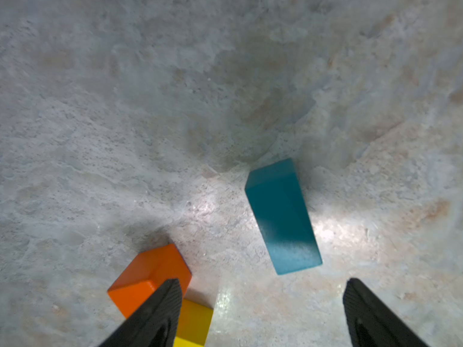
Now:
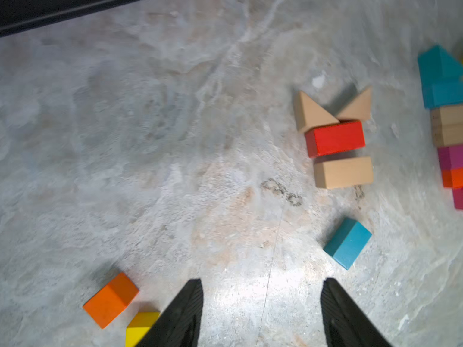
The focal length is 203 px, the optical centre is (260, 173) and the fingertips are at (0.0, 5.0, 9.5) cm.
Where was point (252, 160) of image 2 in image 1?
out of view
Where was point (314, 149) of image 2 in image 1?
out of view
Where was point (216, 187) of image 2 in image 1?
[384, 176]
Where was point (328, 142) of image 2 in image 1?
out of view
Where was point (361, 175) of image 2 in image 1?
out of view
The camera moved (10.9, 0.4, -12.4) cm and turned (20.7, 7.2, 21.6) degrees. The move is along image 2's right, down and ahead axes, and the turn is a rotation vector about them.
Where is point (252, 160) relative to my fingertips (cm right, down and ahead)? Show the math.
In image 1: out of view, so can't triangulate
Depth ≈ 24.6 cm
Right of the camera = (x - centre x) × depth / focal length = (252 - 260) × 24.6 / 203 = -1.0 cm
Down from the camera = (y - centre y) × depth / focal length = (160 - 173) × 24.6 / 203 = -1.6 cm
From the fingertips = (right, down, depth) - fingertips = (-1.0, -1.6, 24.6) - (0.0, 5.0, 9.5) = (-1.0, -6.6, 15.1) cm
Is that point where the fingertips would close? no
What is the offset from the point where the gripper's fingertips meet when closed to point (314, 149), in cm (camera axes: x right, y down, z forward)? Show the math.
In image 1: out of view, so can't triangulate
Depth ≈ 23.4 cm
Right of the camera ≈ 6.2 cm
Down from the camera ≈ -2.6 cm
From the fingertips = (right, down, depth) - fingertips = (6.2, -2.6, 23.4) - (0.0, 5.0, 9.5) = (6.2, -7.6, 13.9) cm
Is that point where the fingertips would close? no
